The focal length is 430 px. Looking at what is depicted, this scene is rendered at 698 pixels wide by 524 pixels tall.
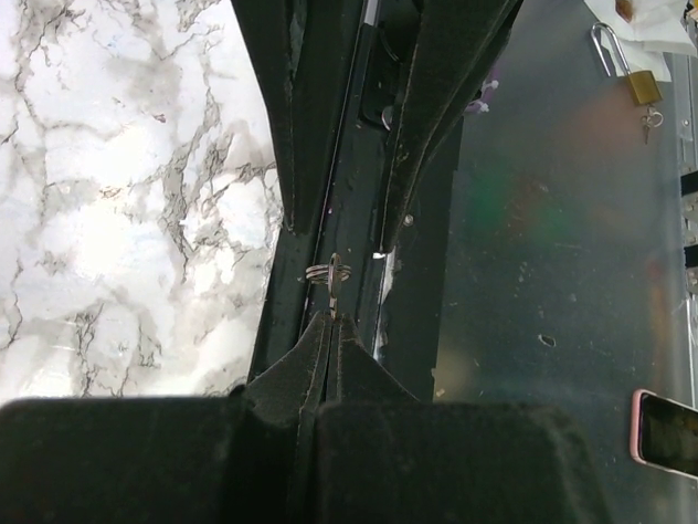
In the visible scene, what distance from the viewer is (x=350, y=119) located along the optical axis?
1.315 feet

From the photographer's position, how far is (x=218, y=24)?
1.198 ft

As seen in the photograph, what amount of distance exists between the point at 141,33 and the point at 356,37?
194 mm

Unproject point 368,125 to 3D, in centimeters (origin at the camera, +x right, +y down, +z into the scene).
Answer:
(1.8, -12.8, 40.6)

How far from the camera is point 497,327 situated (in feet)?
1.375

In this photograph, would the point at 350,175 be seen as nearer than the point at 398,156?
No

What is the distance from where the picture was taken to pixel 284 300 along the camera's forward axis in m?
0.341

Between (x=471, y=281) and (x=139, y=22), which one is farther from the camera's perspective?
(x=471, y=281)

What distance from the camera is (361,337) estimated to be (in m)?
0.359

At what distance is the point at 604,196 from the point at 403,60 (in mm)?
310

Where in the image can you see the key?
(328, 273)

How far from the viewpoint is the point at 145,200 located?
312 millimetres

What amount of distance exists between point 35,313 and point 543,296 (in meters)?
0.443

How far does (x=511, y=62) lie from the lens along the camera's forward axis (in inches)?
20.06

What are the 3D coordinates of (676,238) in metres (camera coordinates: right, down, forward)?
(0.448, -0.032, 0.582)

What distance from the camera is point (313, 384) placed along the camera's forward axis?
0.280 feet

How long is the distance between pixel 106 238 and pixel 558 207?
45.3 cm

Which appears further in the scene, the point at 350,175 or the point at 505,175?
the point at 505,175
